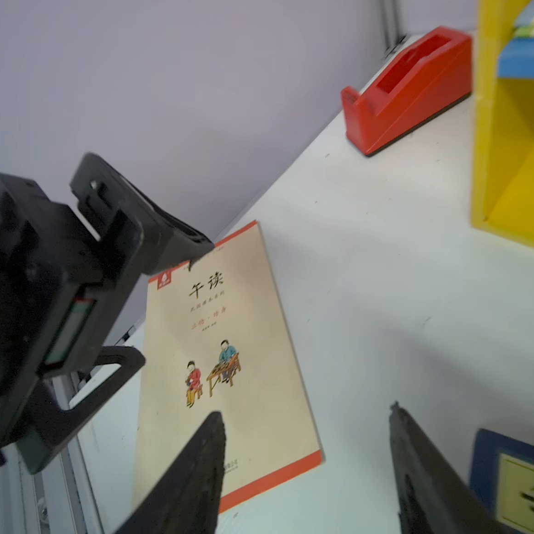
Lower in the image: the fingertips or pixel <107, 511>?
pixel <107, 511>
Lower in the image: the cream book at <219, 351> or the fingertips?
the fingertips
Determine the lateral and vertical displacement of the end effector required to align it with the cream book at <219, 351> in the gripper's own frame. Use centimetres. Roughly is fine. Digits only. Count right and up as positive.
(-9, -13)
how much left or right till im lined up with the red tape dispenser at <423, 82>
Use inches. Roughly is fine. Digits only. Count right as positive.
+5
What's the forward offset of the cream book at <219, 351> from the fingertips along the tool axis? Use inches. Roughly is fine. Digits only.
7
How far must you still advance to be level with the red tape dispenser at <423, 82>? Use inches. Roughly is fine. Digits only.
14
